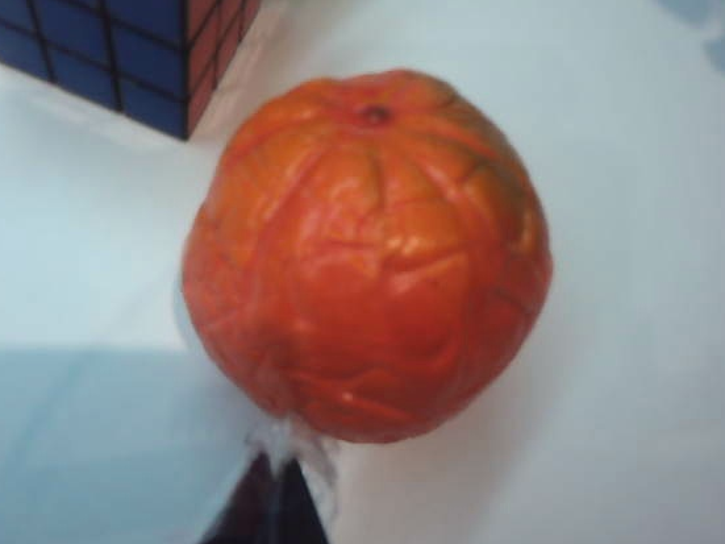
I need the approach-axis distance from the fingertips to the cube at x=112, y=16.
75 millimetres.
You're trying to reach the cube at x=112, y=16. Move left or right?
Left.
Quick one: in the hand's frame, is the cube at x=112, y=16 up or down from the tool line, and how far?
Up by 58 millimetres.
